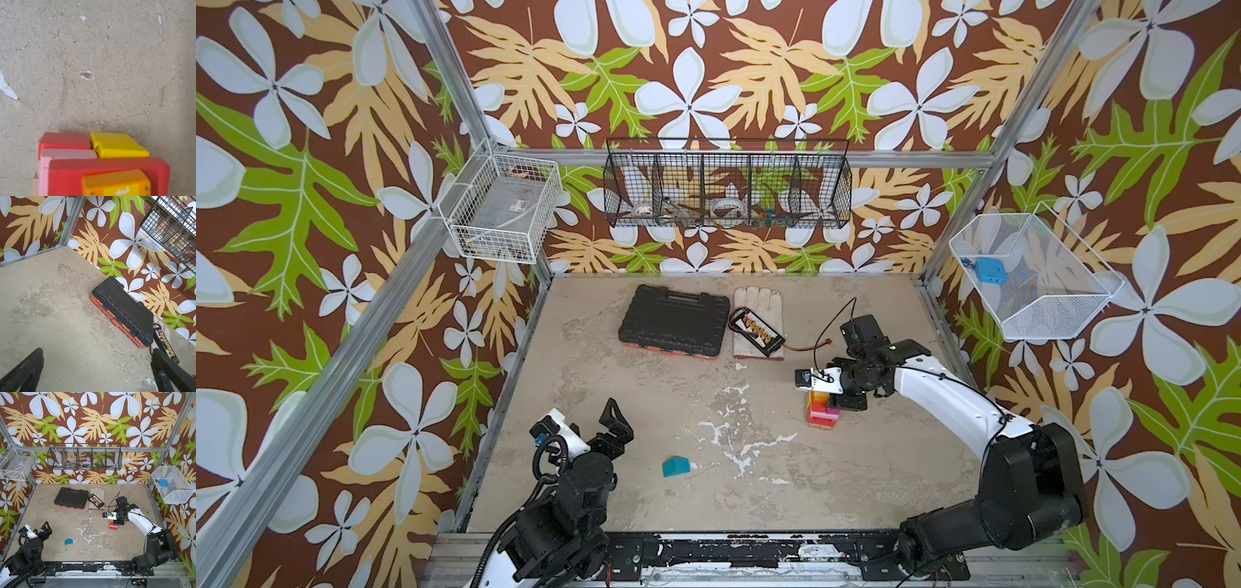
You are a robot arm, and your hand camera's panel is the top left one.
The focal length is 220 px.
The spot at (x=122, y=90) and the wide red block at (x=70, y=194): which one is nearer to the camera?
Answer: the wide red block at (x=70, y=194)
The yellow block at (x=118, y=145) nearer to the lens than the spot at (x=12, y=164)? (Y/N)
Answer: Y
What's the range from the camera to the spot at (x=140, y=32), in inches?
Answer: 6.8 in
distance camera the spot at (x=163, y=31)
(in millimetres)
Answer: 176 mm
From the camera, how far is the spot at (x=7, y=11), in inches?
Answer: 6.3 in
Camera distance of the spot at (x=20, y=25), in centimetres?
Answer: 16.2 cm
